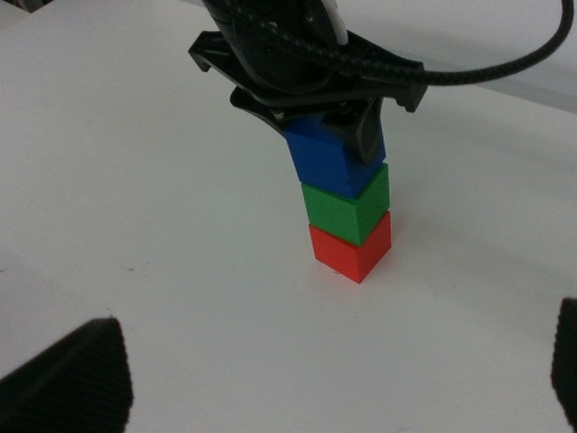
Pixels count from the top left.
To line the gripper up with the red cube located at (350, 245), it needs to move 1.7 cm to the right.
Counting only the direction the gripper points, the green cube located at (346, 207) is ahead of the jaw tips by 28.1 cm.
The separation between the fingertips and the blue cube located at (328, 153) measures 25.9 cm.
